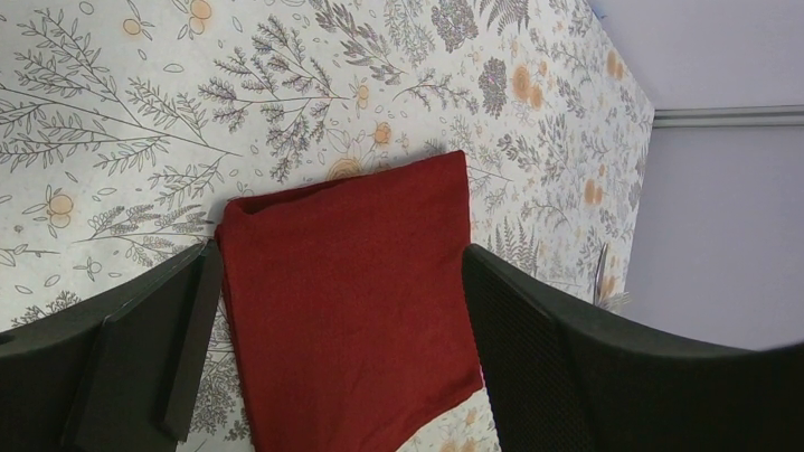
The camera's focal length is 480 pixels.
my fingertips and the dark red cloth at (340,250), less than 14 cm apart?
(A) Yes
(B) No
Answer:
(B) No
